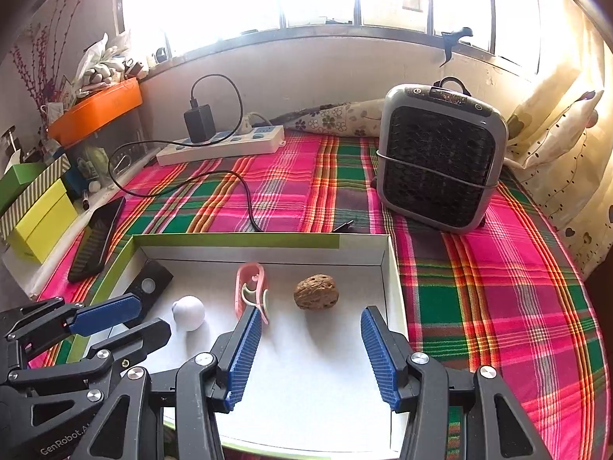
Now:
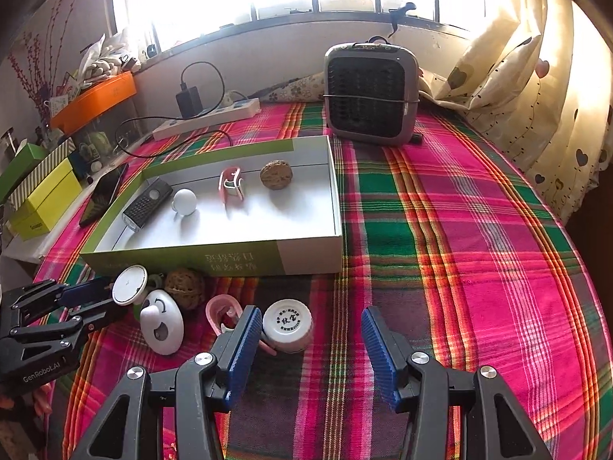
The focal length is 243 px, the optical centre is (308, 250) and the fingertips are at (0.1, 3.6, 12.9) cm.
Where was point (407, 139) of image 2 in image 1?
[474, 227]
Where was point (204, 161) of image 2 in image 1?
[215, 241]
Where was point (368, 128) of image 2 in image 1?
[430, 210]
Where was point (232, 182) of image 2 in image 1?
[253, 294]
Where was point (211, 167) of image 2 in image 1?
[225, 251]
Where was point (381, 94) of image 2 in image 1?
[458, 171]
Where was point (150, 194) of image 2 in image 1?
[143, 286]
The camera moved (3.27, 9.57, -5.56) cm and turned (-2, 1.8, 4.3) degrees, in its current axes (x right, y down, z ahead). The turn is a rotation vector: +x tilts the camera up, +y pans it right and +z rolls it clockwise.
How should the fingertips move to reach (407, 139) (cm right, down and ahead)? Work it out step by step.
In image 1: (474, 227)
Lens distortion: too large to triangulate
Estimated depth: about 25.6 cm
Right of the camera: about 12.0 cm
Down from the camera: about -13.6 cm
Offset = (right, down, depth) - fingertips = (12.0, -13.6, 25.6) - (0.1, 3.6, 12.9) = (11.9, -17.2, 12.7) cm
If I closed now, would that point be between the fingertips? no
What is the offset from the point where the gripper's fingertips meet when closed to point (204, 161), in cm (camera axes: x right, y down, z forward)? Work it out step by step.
In image 1: (215, 241)
Lens distortion: too large to triangulate
Estimated depth: about 24.7 cm
Right of the camera: about -12.0 cm
Down from the camera: about -10.3 cm
Offset = (right, down, depth) - fingertips = (-12.0, -10.3, 24.7) - (0.1, 3.6, 12.9) = (-12.1, -13.9, 11.8) cm
If I closed now, would that point be between the fingertips? no
